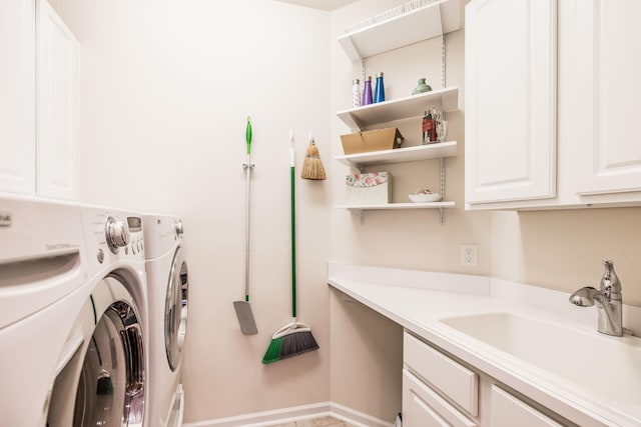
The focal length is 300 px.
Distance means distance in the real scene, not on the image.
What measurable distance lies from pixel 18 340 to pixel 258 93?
1843mm

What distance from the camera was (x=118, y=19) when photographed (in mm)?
1727

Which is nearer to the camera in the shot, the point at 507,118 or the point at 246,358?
the point at 507,118

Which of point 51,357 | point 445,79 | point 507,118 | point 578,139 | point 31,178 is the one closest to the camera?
point 51,357

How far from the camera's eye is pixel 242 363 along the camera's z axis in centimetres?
186

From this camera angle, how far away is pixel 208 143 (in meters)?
1.85

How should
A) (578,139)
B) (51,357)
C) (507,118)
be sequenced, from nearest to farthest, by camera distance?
(51,357) < (578,139) < (507,118)

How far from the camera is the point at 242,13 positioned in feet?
6.26

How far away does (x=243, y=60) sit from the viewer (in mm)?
1915

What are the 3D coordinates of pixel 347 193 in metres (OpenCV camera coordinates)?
(0.16, -0.12, 1.84)

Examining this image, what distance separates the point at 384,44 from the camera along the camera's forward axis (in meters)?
1.78

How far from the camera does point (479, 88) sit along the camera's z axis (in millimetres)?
1237

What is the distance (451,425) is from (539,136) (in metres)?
0.98

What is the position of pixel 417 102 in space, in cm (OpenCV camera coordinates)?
(51, -59, 160)

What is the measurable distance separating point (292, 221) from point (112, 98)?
125cm

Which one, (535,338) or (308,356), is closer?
(535,338)

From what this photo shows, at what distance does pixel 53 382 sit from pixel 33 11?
173cm

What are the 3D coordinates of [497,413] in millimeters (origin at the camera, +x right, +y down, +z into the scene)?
(463, 525, 789)

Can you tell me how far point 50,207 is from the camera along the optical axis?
410 mm

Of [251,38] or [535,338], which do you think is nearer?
[535,338]

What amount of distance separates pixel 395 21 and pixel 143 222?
5.09 ft

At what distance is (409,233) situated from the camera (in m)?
1.79

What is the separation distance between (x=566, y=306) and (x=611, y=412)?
28.5 inches
